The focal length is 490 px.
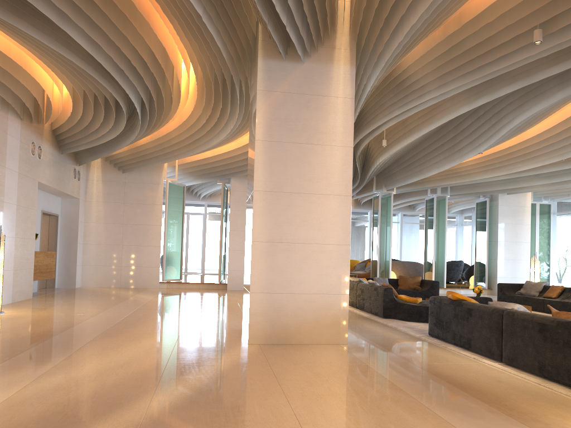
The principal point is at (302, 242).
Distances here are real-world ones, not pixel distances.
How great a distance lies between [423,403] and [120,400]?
7.28 feet

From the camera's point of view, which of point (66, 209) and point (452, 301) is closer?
point (452, 301)

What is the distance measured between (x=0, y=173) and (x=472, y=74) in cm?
826

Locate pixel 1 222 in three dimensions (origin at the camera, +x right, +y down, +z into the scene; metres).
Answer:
(-5.61, -0.38, 9.23)

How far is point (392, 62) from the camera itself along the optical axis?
6.55m

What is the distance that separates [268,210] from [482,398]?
3278 mm

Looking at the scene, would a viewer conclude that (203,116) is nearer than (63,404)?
No

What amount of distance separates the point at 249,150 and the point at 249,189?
0.67 meters

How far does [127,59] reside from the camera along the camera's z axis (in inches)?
275

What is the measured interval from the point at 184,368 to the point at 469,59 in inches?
200

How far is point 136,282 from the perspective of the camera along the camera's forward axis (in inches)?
600

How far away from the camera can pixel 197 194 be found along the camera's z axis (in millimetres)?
21134

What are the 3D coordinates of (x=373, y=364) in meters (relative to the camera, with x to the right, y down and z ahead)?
(0.72, 1.25, 5.05)

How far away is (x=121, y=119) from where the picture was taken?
9925mm

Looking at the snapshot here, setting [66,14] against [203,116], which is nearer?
[66,14]

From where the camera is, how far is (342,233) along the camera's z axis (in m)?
6.25

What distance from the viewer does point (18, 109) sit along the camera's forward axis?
30.9ft

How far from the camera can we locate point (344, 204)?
6.26 meters

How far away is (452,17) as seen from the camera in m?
6.13

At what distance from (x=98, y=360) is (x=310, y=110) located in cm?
377

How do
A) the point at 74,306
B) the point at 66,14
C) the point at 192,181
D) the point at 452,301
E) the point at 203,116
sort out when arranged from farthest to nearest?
the point at 192,181 > the point at 203,116 > the point at 74,306 > the point at 452,301 > the point at 66,14

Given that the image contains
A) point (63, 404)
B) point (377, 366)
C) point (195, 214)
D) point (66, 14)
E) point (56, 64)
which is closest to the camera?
point (63, 404)

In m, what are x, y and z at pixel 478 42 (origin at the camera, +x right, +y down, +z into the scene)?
(2.14, -2.43, 6.00)
